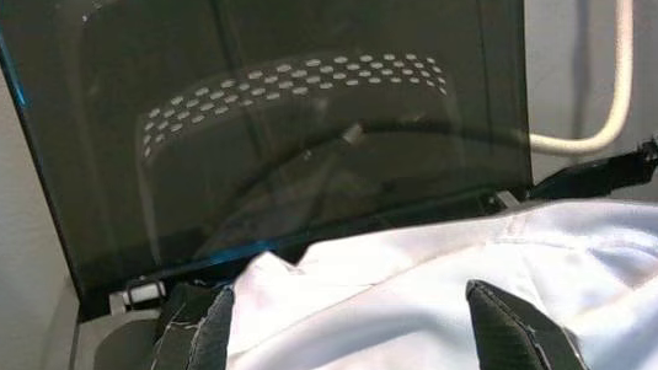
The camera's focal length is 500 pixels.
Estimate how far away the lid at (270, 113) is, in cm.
43.2
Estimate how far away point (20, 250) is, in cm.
56.3
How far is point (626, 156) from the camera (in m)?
0.427
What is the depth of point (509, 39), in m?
0.450
